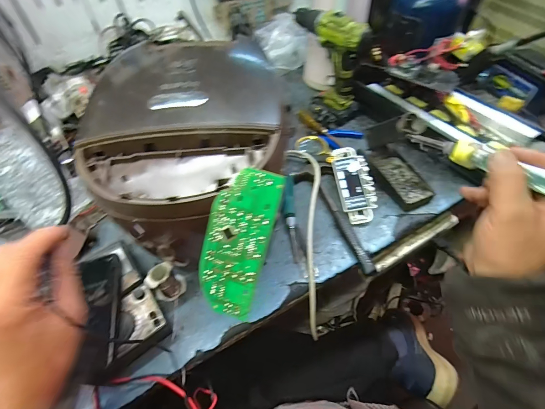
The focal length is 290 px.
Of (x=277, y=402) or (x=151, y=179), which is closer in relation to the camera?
(x=151, y=179)

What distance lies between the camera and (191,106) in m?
0.336

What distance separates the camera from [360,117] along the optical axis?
729 millimetres

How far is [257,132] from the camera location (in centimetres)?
33.4

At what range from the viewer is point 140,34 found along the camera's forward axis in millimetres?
771

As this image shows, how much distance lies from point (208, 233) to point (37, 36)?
78.1cm

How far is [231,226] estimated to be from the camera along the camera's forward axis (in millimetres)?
295

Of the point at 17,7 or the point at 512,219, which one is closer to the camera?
the point at 512,219

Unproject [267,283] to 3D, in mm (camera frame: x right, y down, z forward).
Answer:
(-8, 124, 462)

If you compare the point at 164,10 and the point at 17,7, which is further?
the point at 164,10

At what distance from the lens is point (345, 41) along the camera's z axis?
59.1 cm

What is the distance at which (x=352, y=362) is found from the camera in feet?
1.919

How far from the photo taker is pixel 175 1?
2.651 ft

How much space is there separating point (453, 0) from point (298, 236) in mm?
720

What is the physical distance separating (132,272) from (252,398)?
29.1cm

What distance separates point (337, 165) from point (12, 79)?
78.5 centimetres

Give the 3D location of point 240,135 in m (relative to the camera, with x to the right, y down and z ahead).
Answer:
(-0.036, -0.078, 0.333)

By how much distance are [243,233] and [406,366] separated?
1.588 ft

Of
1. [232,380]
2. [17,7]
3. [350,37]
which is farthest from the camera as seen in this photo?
[17,7]

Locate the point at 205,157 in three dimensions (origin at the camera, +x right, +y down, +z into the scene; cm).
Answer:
(-7.6, -5.4, 33.3)

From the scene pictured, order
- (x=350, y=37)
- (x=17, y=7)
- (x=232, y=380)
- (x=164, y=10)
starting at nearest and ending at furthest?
(x=232, y=380) < (x=350, y=37) < (x=17, y=7) < (x=164, y=10)

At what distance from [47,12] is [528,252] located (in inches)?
39.46

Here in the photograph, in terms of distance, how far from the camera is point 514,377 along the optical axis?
0.261 metres
